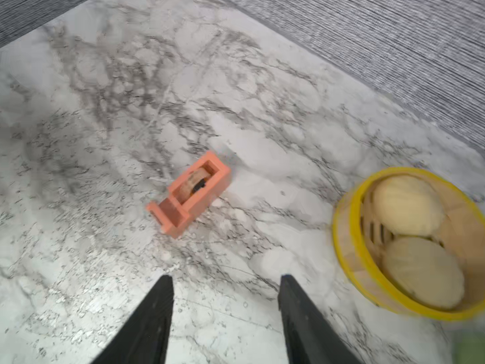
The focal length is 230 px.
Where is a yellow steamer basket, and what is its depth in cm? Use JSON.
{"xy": [362, 242], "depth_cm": 27.0}
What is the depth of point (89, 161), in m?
0.386
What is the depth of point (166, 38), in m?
0.519
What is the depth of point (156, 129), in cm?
41.5
